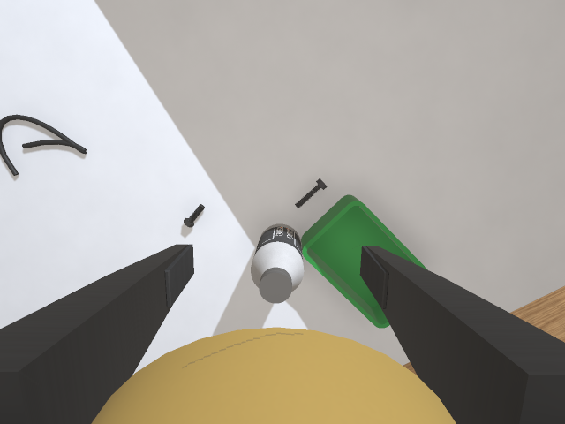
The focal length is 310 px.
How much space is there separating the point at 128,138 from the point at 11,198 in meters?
0.179

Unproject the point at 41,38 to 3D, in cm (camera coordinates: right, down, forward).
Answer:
(-28.3, -20.3, 36.8)

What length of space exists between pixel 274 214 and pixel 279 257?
10.7 cm

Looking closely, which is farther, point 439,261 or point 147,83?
point 439,261

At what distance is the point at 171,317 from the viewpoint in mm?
438

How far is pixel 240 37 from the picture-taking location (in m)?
0.363

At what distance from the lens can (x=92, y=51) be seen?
370mm

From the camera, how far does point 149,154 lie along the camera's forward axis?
1.288ft

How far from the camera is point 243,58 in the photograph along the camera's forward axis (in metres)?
0.367

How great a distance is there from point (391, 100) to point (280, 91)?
5.22 inches

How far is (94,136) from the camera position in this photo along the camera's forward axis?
0.390 m

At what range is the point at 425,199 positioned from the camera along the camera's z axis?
0.396m

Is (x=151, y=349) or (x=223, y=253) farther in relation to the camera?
(x=151, y=349)

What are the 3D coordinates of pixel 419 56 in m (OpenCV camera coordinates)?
(0.158, -0.180, 0.362)

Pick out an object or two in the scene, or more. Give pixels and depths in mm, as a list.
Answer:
- bottle (277, 263): 300 mm
- bolt (311, 193): 389 mm
- tray (346, 249): 409 mm

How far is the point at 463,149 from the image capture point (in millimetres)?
382

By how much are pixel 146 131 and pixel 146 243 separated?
0.475ft

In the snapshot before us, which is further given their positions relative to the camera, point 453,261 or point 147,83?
point 453,261
